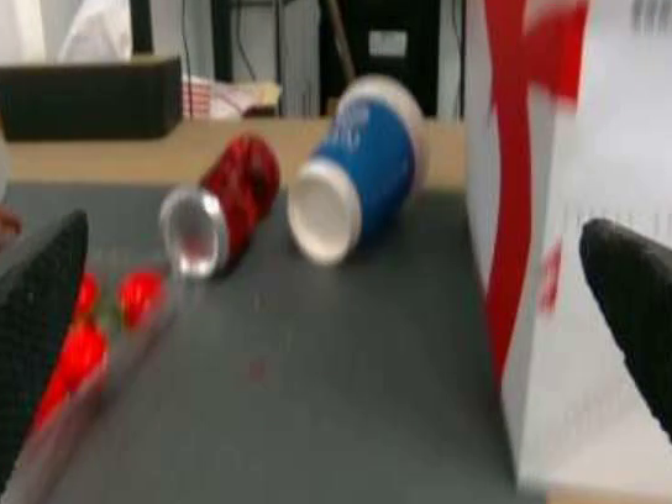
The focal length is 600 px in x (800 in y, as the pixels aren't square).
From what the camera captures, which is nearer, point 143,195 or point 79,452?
point 79,452

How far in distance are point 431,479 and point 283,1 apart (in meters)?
1.767

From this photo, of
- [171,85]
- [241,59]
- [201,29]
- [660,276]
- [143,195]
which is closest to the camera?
[660,276]

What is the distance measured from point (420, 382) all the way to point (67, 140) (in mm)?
607

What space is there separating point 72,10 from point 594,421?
889 millimetres

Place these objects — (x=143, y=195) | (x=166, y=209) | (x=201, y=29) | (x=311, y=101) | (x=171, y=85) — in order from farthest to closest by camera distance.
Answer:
(x=311, y=101) > (x=201, y=29) > (x=171, y=85) > (x=143, y=195) > (x=166, y=209)

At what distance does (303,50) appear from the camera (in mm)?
2363

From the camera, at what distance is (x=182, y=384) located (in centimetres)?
34.3

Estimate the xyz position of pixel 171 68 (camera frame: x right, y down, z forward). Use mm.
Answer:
(-222, -185, 779)

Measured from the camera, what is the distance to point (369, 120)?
48.8 cm

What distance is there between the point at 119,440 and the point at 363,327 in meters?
0.161

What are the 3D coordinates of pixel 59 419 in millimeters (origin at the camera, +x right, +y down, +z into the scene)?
(-128, 58, 270)

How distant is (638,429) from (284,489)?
5.99 inches

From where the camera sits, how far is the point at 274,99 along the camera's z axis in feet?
4.471

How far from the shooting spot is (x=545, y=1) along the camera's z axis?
239 mm

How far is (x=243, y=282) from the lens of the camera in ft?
1.450

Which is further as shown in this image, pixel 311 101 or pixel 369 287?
pixel 311 101

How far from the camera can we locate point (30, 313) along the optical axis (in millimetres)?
92

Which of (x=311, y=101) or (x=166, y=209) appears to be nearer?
(x=166, y=209)

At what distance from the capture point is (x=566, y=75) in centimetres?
22.7

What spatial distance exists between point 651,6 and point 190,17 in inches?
47.30

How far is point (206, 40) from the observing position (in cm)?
142.6

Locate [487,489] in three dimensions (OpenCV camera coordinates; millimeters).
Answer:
(67, 80, 281)
